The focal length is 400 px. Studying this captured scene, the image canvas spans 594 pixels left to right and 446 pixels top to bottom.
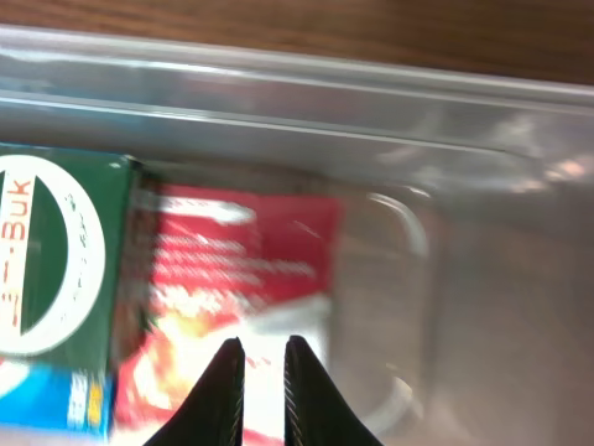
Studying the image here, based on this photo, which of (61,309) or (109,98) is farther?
(109,98)

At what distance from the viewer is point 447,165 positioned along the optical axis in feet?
0.584

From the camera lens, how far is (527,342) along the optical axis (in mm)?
181

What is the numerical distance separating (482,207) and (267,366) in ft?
0.373

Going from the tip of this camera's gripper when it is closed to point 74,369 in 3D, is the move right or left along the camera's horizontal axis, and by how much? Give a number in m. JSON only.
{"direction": "left", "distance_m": 0.055}

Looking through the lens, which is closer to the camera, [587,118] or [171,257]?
[171,257]

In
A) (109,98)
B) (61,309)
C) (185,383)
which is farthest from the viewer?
(109,98)

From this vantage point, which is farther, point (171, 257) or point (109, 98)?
point (109, 98)

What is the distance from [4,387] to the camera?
0.117 metres

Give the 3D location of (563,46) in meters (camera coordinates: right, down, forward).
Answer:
(0.114, -0.076, 0.180)

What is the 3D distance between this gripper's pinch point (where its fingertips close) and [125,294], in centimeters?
4.8

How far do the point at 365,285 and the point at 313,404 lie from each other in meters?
0.115

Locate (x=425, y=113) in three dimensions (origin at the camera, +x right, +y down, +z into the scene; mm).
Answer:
(55, -47, 177)

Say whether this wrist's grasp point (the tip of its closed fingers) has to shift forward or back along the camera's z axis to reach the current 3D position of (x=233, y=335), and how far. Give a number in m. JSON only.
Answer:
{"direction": "forward", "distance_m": 0.034}

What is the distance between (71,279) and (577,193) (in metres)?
0.199

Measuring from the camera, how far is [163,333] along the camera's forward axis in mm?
126

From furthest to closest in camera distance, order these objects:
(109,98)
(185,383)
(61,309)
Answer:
(109,98) → (185,383) → (61,309)

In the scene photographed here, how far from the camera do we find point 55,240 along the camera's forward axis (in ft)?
0.351

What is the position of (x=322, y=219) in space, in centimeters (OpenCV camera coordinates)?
(0.8, -0.1, 13.0)

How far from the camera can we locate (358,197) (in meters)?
0.176

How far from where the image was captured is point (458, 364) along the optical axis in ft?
0.587

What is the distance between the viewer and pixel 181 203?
127 mm

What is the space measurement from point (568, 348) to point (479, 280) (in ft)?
0.158

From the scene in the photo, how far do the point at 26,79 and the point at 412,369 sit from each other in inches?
8.32

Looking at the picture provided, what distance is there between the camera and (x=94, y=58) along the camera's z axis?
6.63 inches

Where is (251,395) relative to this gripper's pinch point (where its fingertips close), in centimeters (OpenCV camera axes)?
(-0.7, 2.4, 4.0)
